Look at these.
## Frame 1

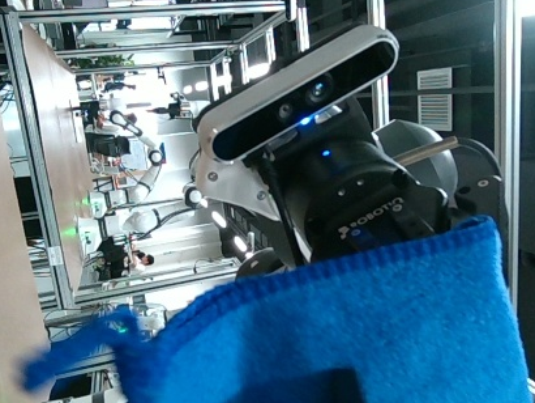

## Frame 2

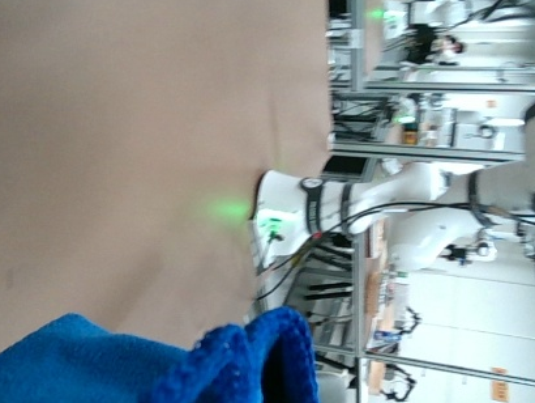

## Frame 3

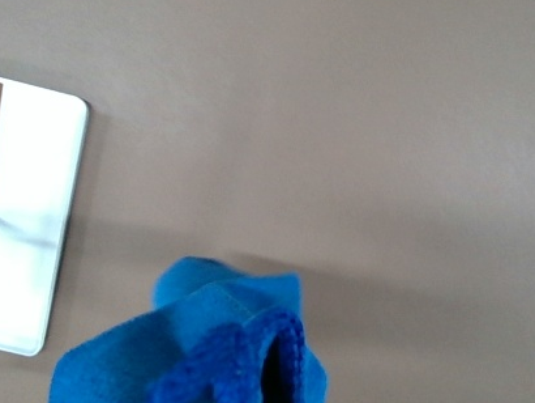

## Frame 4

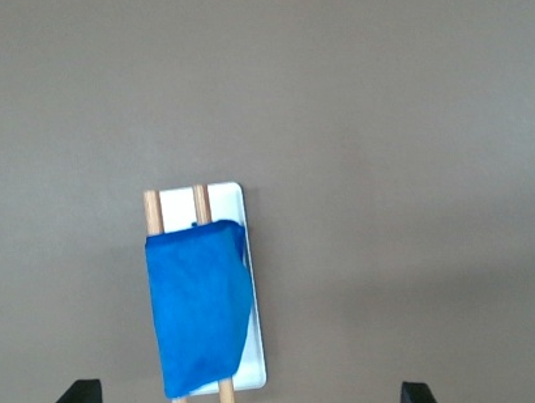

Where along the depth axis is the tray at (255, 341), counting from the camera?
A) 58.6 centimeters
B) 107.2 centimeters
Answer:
A
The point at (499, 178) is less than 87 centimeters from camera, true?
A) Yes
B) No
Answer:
A
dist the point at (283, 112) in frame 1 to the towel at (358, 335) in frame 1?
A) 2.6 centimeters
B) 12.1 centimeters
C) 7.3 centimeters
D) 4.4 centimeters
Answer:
B
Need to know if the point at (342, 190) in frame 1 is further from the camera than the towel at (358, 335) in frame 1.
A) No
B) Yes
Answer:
B
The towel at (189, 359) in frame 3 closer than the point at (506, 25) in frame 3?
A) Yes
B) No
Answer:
A
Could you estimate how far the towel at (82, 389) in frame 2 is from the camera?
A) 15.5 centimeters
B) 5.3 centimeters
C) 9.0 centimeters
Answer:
A
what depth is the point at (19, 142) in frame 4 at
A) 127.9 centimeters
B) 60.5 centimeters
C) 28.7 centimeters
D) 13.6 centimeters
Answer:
B
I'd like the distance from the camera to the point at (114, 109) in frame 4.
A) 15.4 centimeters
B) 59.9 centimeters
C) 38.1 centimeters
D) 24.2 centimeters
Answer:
B
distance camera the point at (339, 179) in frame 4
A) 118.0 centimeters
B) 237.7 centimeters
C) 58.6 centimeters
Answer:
C
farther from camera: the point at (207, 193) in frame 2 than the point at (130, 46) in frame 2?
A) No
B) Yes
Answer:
B
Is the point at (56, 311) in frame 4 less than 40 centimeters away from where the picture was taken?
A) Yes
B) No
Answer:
B
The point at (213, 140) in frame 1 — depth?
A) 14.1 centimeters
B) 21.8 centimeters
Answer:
B
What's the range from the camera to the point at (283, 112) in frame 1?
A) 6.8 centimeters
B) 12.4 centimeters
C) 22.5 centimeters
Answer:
C
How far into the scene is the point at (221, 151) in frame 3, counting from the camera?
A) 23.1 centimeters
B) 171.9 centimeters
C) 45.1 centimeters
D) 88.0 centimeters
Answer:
C
